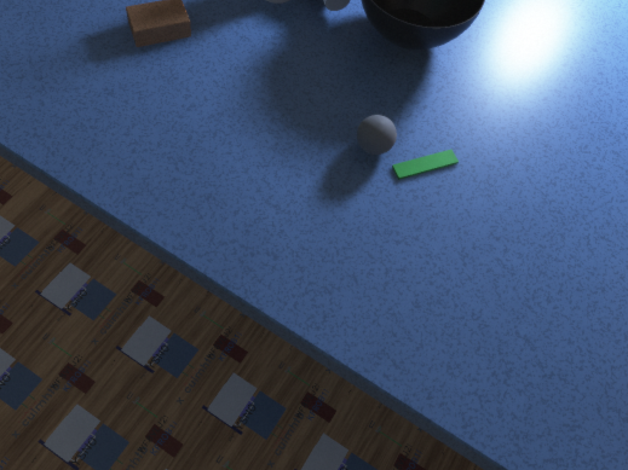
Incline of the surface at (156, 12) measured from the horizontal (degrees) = 0
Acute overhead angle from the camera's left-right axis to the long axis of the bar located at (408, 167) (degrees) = 21
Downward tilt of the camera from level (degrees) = 62
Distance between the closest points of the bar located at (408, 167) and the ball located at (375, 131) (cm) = 1.4
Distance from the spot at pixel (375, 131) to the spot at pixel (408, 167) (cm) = 5.4
